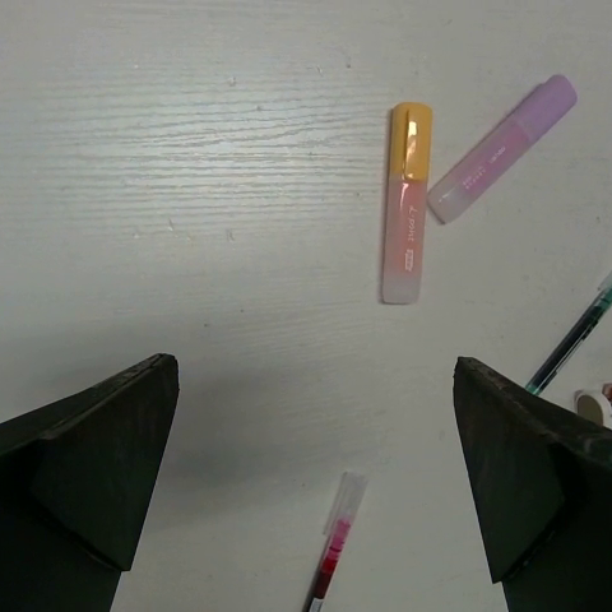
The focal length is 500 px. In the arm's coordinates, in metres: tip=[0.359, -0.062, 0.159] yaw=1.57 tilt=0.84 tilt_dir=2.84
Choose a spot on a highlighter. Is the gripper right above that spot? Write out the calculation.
Highlighter: pixel (407, 191)
Where the gripper would land: (242, 317)
Error right in the picture ≈ 0.095 m
Error up in the picture ≈ 0.073 m
Picture right, in the arm's axes = (cos(yaw), sin(yaw)) = (cos(1.57), sin(1.57)) = (0.001, 1.000)
Picture up, in the arm's axes = (-sin(yaw), cos(yaw)) = (-1.000, 0.001)
Move = error right * picture right + error up * picture up = 0.095 * (0.001, 1.000) + 0.073 * (-1.000, 0.001) = (-0.073, 0.095) m
Target = tip + move = (0.359, -0.062) + (-0.073, 0.095) = (0.286, 0.033) m
Distance to move = sqrt((-0.073)^2 + 0.095^2) = 0.120 m
Lined up (within 0.02 m)? 0.120 >= 0.02, so no
